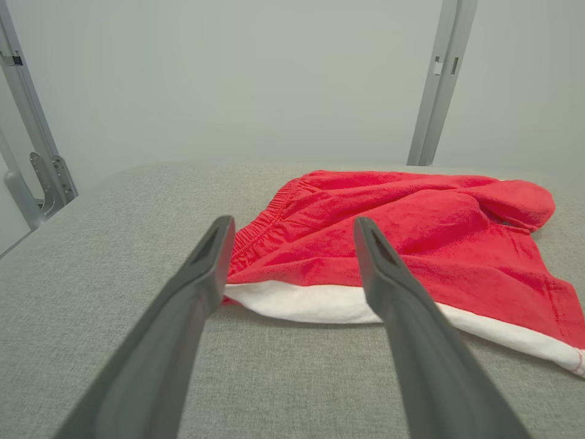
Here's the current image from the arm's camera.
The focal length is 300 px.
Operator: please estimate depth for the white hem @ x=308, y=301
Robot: 216 mm
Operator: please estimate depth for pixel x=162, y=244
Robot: 289 mm
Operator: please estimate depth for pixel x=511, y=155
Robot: 763 mm
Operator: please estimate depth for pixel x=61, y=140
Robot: 743 mm
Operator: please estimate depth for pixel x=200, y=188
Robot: 387 mm
